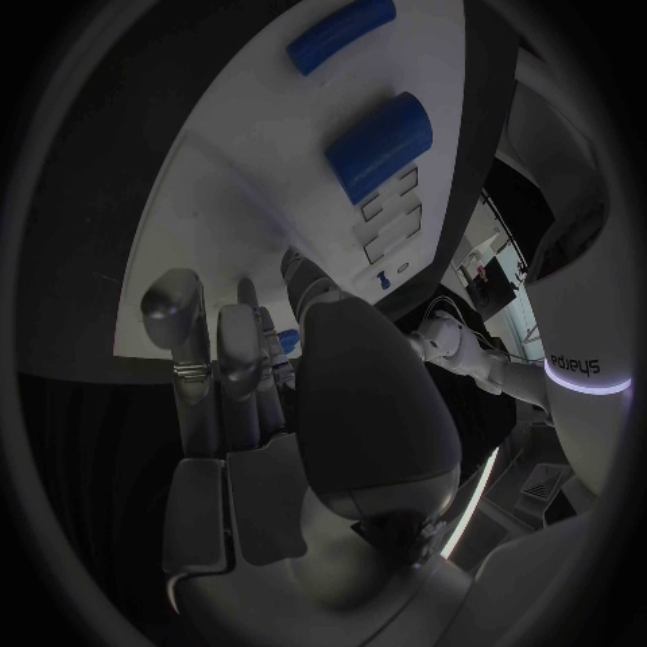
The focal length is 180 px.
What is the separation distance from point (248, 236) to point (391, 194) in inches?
4.44

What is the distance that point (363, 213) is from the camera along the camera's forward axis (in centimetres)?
13.2

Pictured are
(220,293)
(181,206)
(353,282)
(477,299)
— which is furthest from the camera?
(477,299)

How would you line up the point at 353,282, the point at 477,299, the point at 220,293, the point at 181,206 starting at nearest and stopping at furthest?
the point at 181,206, the point at 220,293, the point at 353,282, the point at 477,299

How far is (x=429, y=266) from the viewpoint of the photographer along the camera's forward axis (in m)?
0.35

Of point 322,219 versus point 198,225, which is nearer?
point 198,225

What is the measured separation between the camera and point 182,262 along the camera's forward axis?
0.09 metres

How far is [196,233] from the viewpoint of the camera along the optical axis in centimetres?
8.0

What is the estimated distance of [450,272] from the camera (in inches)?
53.51

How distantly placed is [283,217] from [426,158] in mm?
131

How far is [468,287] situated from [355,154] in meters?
1.92

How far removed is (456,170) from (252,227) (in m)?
0.21

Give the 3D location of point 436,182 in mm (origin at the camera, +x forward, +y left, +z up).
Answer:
(145, -123, 118)

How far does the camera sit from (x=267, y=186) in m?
0.09

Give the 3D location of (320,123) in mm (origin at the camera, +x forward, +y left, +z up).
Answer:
(75, -1, 86)

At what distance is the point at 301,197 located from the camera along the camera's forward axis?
11.1 cm

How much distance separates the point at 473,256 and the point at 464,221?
1520mm

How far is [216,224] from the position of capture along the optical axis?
8.4 centimetres

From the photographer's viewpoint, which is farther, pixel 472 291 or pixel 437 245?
pixel 472 291

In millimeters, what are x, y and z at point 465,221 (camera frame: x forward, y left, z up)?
(255, -275, 152)

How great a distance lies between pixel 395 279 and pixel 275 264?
24.1 cm

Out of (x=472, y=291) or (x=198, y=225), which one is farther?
(x=472, y=291)

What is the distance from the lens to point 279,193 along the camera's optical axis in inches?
4.02
